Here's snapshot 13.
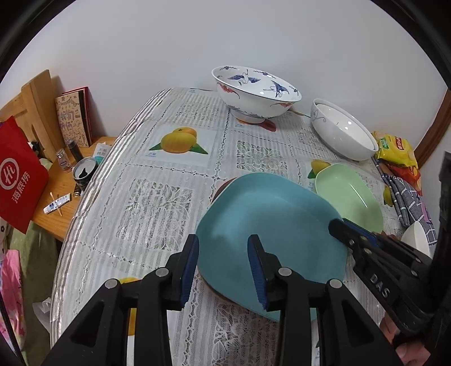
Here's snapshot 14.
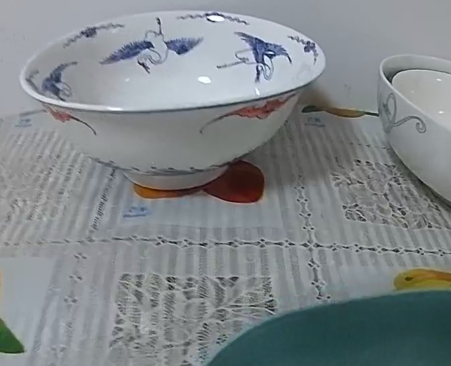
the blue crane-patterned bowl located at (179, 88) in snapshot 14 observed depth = 32 centimetres
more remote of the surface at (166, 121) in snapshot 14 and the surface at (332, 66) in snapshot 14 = The surface at (332, 66) in snapshot 14
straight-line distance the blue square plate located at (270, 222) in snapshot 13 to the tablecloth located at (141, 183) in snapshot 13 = 16 centimetres
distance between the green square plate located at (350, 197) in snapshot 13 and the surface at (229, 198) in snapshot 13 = 24 centimetres
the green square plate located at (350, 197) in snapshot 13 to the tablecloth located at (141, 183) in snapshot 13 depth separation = 5 centimetres
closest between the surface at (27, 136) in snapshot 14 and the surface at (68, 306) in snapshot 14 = The surface at (68, 306) in snapshot 14
